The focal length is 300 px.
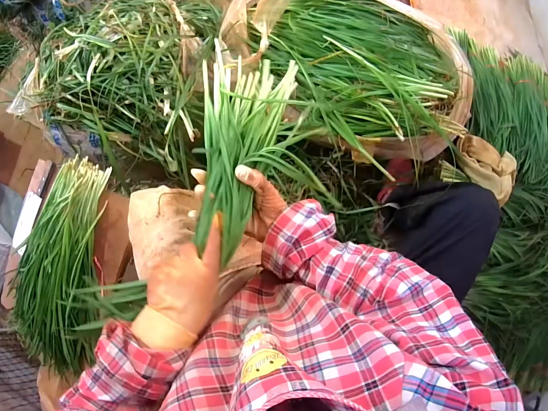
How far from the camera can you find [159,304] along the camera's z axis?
299mm

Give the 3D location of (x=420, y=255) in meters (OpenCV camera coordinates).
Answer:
(0.227, 0.080, 0.415)

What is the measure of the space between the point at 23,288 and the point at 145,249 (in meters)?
0.421

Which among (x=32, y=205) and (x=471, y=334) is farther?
(x=32, y=205)

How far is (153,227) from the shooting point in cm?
42.6

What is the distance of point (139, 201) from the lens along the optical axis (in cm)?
43.8

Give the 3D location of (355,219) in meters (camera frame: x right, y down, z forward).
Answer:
(0.201, 0.037, 0.714)

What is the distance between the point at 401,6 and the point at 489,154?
16.52 inches

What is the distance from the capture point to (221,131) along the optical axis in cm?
36.9

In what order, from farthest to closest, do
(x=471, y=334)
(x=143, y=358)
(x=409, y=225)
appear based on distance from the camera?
(x=409, y=225) > (x=143, y=358) > (x=471, y=334)

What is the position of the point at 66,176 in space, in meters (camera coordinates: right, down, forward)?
(-0.423, -0.050, 0.505)

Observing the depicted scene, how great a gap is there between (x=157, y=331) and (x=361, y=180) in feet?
2.041

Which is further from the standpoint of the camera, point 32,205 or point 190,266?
point 32,205

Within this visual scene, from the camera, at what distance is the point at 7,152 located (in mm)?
933

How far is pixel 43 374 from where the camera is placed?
0.505 meters

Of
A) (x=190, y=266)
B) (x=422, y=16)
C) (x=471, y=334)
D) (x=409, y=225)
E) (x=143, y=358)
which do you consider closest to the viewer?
(x=471, y=334)

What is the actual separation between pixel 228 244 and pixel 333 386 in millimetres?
198

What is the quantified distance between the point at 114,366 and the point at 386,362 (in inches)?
9.97

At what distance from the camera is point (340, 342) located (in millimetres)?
253

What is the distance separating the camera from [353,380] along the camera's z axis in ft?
0.671

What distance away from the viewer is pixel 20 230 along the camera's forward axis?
0.571 m

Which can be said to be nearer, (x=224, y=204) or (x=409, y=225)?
(x=224, y=204)

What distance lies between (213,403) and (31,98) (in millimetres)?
763
